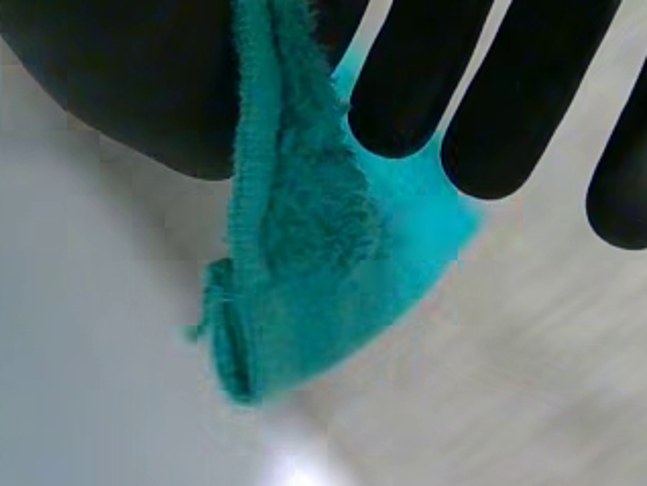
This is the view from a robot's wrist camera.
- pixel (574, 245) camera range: 0.531 metres
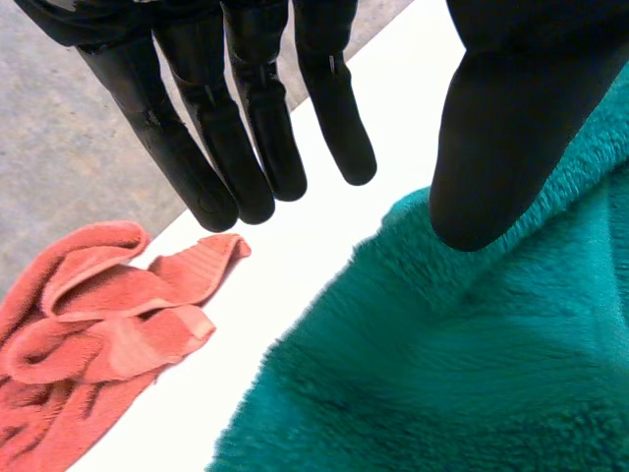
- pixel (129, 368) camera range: 0.334 metres
